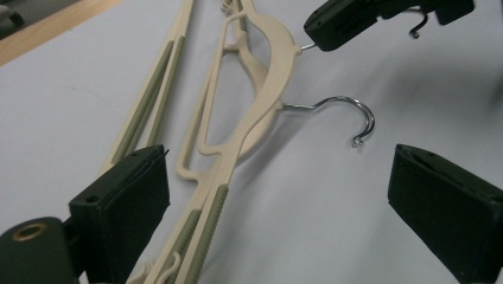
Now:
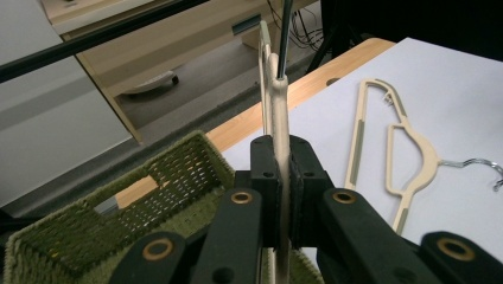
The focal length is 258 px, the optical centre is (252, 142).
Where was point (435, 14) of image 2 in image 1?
out of view
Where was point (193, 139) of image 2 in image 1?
out of view
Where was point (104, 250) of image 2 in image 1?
out of view
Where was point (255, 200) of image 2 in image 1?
on the gripper
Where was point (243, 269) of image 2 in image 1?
on the gripper
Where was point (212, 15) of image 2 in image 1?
out of view
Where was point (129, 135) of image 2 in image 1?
out of view
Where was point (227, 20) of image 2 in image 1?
out of view
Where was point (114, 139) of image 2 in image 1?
out of view
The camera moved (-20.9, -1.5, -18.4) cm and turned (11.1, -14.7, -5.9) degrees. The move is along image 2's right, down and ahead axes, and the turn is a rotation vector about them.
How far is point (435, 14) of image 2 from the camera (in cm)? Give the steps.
Same point in image 1: out of view, so can't triangulate
Estimated depth ≈ 99.1 cm
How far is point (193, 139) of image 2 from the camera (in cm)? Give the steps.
Same point in image 1: out of view, so can't triangulate
Estimated depth ≈ 37.0 cm
